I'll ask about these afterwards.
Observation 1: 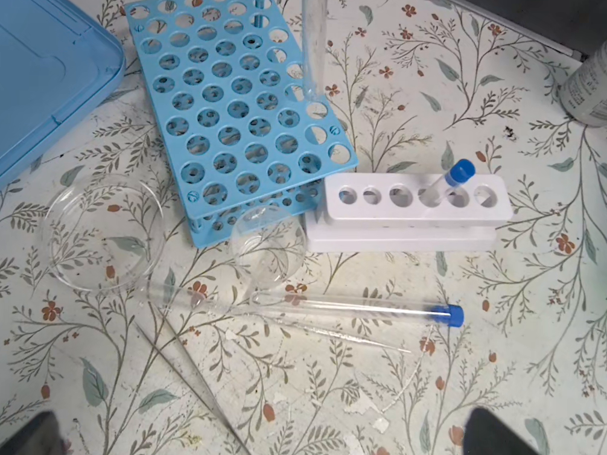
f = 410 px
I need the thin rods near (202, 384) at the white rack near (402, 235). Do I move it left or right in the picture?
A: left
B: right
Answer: B
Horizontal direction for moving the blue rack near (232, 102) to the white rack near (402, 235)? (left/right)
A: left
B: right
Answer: B
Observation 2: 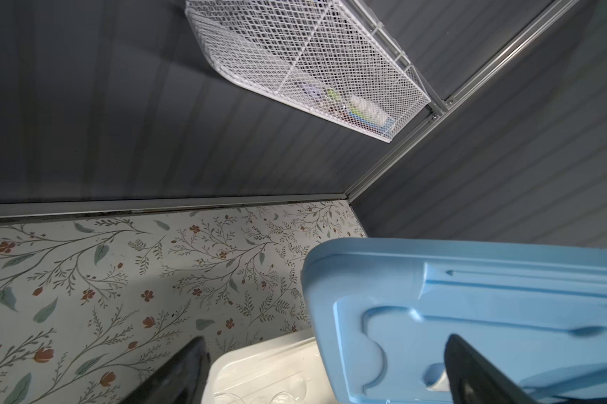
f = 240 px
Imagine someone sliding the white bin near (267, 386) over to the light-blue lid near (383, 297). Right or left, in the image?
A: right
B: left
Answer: A
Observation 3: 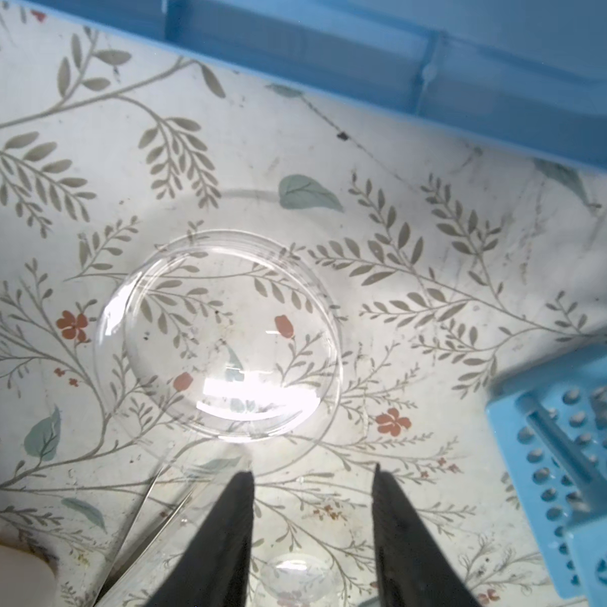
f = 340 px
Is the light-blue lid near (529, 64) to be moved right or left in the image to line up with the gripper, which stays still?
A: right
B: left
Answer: B
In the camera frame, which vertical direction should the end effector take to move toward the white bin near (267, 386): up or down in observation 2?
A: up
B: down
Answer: B
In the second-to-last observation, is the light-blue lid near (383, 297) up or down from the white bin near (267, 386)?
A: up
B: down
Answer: A
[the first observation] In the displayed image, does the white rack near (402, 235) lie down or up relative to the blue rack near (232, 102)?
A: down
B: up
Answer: A
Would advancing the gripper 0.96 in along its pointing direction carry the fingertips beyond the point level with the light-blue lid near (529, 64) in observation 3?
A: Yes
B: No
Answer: B
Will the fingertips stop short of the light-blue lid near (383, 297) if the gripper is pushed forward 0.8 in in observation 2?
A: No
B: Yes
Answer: B
